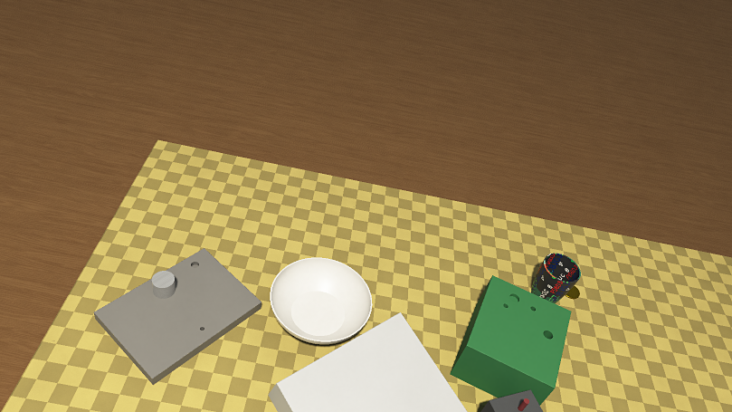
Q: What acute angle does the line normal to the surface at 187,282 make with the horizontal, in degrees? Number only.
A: 90
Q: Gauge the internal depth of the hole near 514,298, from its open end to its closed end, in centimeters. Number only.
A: 0.4
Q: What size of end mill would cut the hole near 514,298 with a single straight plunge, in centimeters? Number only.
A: 1.2
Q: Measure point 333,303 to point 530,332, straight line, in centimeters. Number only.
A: 22.2
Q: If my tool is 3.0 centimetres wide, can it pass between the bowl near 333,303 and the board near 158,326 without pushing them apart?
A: nope
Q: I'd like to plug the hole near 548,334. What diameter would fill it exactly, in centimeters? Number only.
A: 1.1
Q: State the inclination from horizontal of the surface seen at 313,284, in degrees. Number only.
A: 36
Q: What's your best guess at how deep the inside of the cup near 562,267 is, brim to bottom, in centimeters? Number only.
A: 4.6
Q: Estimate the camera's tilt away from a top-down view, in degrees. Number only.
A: 47
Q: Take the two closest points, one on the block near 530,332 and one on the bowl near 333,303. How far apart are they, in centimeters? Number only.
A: 10.5
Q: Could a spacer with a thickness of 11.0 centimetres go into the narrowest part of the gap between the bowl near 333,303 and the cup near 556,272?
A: yep
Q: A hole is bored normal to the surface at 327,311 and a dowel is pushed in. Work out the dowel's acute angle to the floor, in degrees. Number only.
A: 90
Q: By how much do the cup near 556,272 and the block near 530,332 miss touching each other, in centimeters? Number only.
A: 4.4
